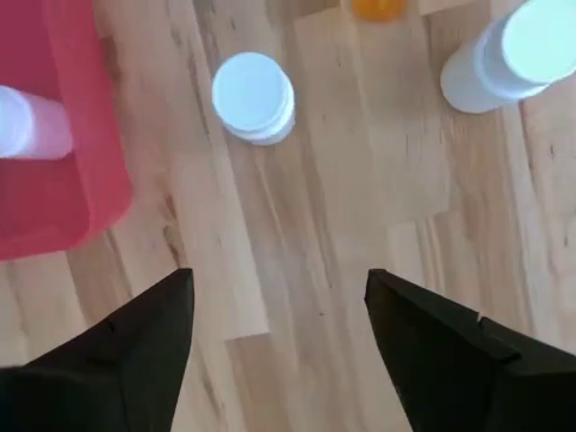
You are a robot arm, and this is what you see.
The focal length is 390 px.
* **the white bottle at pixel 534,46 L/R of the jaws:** right
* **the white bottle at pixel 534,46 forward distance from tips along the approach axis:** 8cm
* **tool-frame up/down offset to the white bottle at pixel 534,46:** 7cm up
